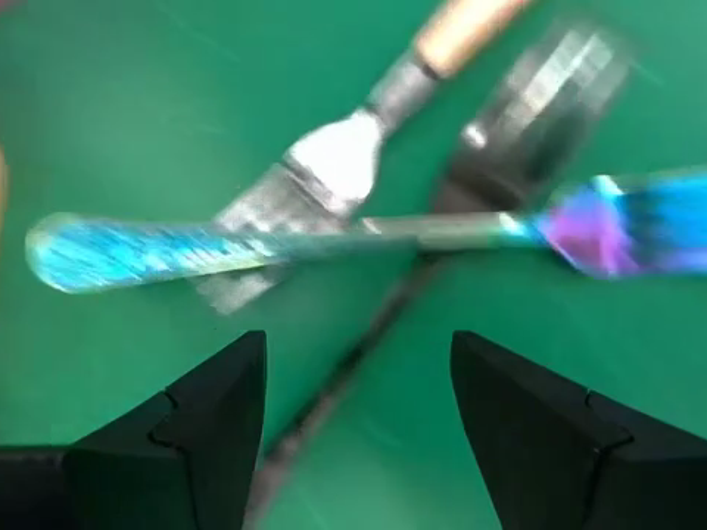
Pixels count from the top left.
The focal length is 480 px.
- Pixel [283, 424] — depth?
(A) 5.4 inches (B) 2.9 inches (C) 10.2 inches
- (A) 5.4 inches
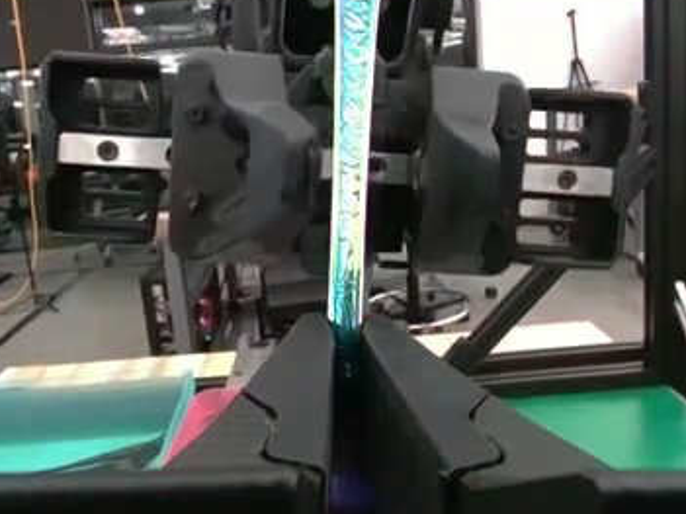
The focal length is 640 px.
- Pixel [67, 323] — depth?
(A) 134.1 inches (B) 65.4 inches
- (A) 134.1 inches
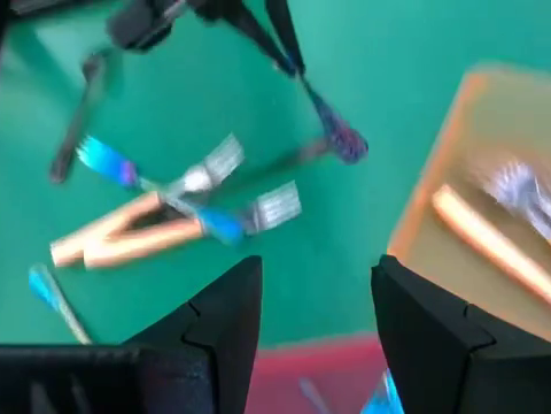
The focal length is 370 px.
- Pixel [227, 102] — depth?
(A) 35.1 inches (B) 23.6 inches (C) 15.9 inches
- (C) 15.9 inches
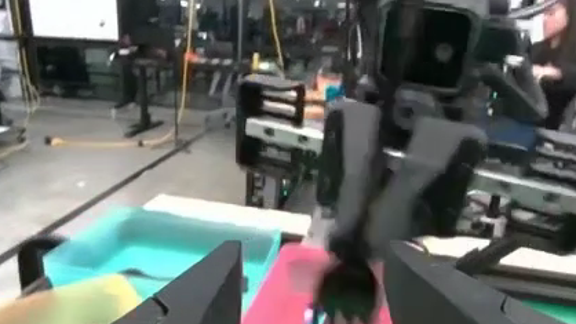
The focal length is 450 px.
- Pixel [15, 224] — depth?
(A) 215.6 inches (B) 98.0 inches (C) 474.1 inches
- (B) 98.0 inches
